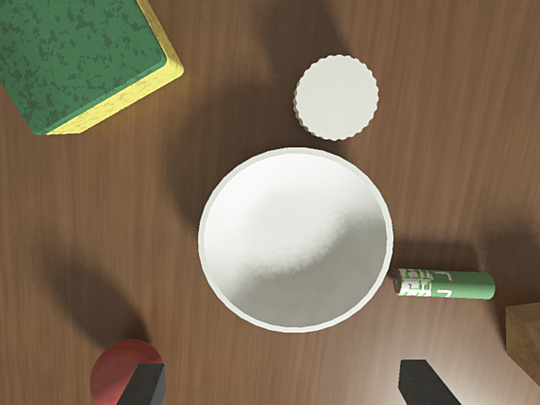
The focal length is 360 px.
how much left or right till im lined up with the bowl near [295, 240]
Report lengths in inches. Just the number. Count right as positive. 0.5
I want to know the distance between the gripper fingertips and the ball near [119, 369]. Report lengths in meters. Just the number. 0.106
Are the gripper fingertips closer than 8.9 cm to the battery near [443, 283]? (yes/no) no
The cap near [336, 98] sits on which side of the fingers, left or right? right
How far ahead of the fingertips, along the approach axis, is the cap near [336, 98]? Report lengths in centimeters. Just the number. 6.5
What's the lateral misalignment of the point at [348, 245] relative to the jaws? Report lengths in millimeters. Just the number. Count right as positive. 43
